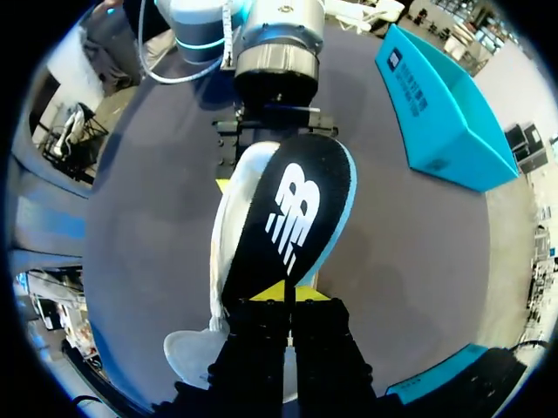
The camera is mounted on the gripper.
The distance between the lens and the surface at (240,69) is 0.099 m.
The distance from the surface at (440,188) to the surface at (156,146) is 0.531 m.
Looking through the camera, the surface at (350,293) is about 0.220 m away.
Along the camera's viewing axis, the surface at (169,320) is 0.190 m out.
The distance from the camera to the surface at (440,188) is 0.267 m.
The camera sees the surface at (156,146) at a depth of 0.241 m.
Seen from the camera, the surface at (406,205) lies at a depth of 0.252 m.
